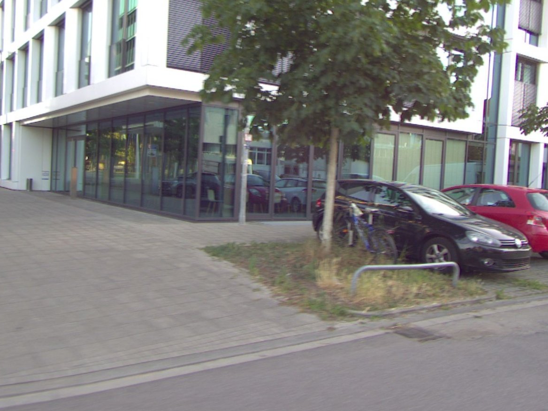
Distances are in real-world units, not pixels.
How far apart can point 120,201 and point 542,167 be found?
19451 millimetres

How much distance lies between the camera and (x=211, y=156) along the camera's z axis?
106 feet

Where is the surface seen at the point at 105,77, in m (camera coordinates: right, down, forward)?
(-4.88, -3.56, 12.72)

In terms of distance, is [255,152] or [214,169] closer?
[214,169]

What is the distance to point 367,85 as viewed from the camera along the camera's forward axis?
20.1 ft

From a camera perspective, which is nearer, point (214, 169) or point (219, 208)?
point (219, 208)

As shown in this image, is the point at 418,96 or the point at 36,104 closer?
the point at 418,96

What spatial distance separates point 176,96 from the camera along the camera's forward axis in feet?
40.3

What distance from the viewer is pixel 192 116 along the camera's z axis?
29.4 meters

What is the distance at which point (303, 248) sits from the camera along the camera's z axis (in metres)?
7.87

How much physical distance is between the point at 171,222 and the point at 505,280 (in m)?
6.96

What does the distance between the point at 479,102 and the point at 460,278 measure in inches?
562

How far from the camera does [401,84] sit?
240 inches

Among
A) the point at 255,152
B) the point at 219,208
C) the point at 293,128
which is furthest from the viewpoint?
the point at 255,152

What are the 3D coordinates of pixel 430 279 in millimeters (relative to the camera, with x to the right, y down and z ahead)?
(2163, 997, 6943)

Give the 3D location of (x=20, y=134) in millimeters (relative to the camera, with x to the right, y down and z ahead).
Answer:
(-12513, -3344, 21301)

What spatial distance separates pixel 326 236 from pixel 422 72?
9.31 feet

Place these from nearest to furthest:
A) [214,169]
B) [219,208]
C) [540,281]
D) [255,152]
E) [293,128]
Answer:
[293,128] < [540,281] < [219,208] < [214,169] < [255,152]

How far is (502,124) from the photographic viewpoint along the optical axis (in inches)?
810

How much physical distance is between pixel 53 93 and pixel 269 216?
10.4 m

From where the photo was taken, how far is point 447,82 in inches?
254

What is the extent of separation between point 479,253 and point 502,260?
43 centimetres

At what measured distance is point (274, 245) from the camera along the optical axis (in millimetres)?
9054
